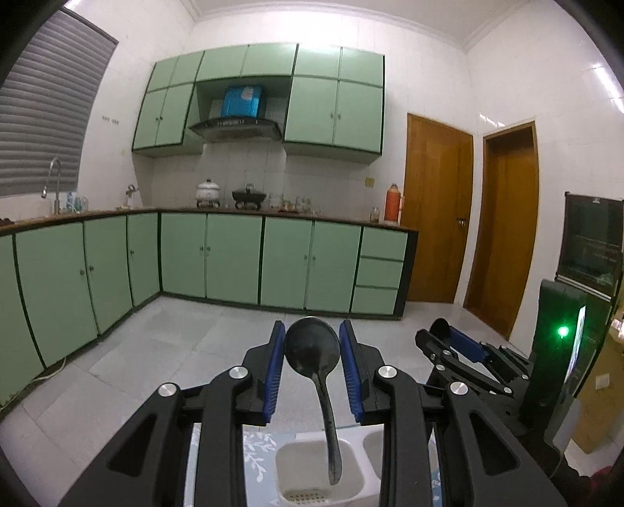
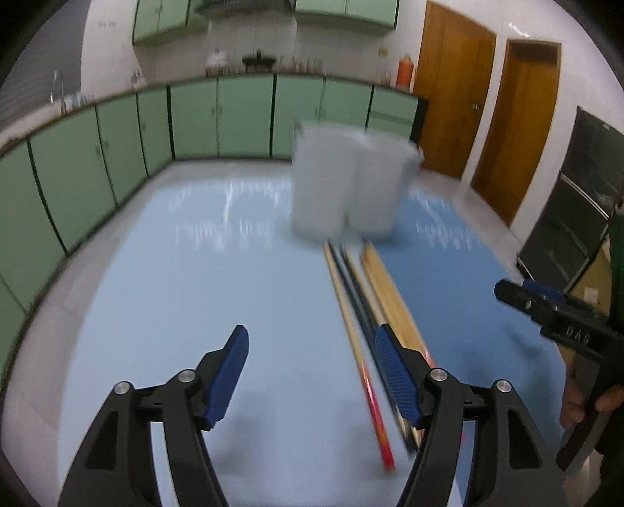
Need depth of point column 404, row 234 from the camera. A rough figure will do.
roughly 0.3 m
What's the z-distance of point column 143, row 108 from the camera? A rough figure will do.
roughly 1.1 m
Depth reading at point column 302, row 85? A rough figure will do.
roughly 1.4 m
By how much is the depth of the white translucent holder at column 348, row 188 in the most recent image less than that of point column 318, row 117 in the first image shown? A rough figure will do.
1.4 m
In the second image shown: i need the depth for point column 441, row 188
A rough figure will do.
roughly 2.0 m
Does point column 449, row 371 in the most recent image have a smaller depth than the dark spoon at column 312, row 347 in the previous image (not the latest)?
no
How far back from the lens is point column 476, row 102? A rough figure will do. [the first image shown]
roughly 1.9 m
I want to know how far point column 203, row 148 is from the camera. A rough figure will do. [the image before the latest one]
roughly 2.1 m
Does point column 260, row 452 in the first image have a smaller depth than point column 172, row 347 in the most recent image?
no
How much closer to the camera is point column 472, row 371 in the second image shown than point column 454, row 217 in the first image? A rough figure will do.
2.1 m
